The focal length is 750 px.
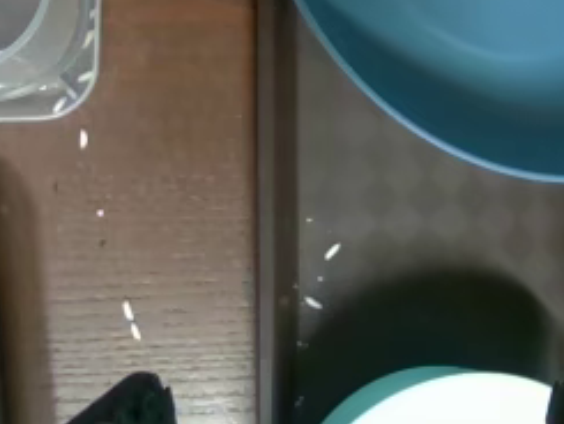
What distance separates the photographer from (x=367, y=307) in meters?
0.267

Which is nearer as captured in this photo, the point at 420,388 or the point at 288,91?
the point at 420,388

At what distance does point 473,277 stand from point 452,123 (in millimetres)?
67

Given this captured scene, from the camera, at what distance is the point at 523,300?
0.275 m

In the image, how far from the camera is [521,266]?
0.896 feet

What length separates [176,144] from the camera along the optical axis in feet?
0.840

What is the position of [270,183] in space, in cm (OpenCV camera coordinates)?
(-0.3, -1.0, 25.8)

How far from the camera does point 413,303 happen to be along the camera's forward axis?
269 mm

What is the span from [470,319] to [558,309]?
0.035 meters

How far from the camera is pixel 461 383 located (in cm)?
22.6

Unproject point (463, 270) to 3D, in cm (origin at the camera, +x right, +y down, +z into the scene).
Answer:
(6.7, 2.1, 27.1)

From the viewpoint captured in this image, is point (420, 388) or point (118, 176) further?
point (118, 176)

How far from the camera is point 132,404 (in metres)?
0.086

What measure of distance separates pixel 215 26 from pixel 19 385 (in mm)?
134

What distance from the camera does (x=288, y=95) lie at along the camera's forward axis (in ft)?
0.840

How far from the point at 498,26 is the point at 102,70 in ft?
0.458

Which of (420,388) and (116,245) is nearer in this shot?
(420,388)

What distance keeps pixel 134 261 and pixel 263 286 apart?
0.144ft

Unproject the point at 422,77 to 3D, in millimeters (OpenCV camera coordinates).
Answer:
(48, -46, 250)

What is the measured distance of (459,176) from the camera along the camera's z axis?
0.267 meters

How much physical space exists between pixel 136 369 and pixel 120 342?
1.1cm
